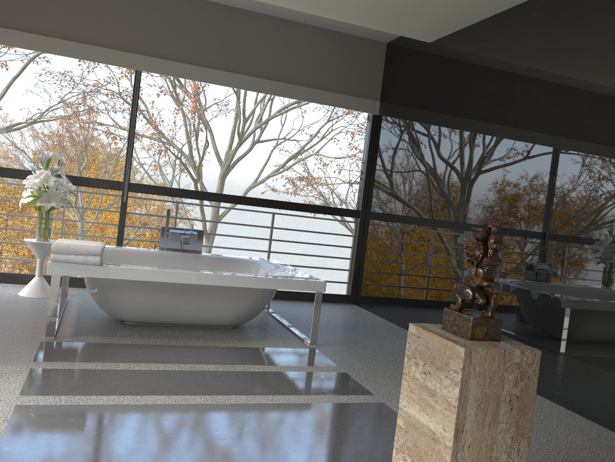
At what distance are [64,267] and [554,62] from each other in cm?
359

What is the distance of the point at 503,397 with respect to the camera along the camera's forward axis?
1746mm

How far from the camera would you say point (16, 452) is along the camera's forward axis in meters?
2.16

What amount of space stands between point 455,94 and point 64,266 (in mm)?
3490

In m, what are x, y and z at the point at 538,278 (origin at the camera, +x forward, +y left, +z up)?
(3.86, -1.57, -0.32)

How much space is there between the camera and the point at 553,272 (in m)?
3.74

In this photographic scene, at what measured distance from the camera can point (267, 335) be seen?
4499 millimetres

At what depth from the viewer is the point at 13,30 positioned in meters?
5.11

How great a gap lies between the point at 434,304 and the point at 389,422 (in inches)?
86.6

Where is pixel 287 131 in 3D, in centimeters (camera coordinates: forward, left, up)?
(806, 28, 143)

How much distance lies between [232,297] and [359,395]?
1.42m

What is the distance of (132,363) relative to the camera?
3.40 meters

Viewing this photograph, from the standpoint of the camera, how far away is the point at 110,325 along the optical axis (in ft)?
13.9

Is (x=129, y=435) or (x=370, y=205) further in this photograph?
(x=370, y=205)

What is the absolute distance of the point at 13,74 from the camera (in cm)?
711

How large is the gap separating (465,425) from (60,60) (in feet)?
23.5

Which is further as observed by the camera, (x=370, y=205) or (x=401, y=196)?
(x=370, y=205)

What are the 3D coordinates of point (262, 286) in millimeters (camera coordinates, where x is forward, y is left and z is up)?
(4151, 332, -404)

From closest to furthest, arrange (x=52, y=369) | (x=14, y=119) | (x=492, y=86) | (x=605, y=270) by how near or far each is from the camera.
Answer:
1. (x=52, y=369)
2. (x=605, y=270)
3. (x=492, y=86)
4. (x=14, y=119)

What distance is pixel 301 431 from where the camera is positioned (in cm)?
268

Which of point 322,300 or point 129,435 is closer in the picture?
point 129,435

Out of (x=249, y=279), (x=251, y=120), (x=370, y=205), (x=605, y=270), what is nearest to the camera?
(x=605, y=270)

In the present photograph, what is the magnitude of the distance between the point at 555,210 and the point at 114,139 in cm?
1368
